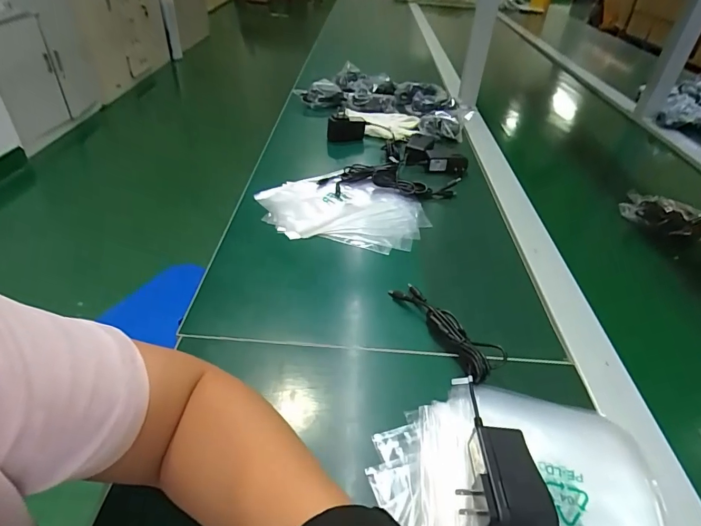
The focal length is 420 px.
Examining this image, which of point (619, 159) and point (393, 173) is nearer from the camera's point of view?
point (393, 173)

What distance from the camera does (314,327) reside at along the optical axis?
46.4 cm

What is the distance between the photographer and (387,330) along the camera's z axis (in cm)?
46.3

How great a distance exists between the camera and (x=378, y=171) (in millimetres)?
685

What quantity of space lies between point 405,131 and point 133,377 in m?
0.731

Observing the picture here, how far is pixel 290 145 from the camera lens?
1.015 metres

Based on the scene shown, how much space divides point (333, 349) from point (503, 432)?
0.176m

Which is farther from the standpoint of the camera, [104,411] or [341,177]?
[341,177]

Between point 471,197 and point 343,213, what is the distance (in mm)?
204

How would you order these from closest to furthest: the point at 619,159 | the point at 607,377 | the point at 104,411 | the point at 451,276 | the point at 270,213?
the point at 104,411
the point at 607,377
the point at 451,276
the point at 270,213
the point at 619,159

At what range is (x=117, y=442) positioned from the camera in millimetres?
229

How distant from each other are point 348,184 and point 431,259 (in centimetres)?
20.5

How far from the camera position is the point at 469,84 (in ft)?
3.305

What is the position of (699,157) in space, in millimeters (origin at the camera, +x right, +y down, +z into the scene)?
(813, -246, 982)

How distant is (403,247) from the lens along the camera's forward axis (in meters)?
0.568

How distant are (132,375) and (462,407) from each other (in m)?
0.264

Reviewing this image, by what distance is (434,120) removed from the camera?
84.2cm

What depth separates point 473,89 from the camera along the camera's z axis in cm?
101.5

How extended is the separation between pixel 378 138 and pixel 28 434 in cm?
74.0

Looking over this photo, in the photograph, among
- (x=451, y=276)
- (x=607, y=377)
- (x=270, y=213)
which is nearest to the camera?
(x=607, y=377)

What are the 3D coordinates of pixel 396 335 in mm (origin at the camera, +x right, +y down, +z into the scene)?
(49, 79, 454)

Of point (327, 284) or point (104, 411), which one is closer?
point (104, 411)

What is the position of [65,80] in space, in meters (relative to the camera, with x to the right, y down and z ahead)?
(-1.487, -0.953, 2.203)
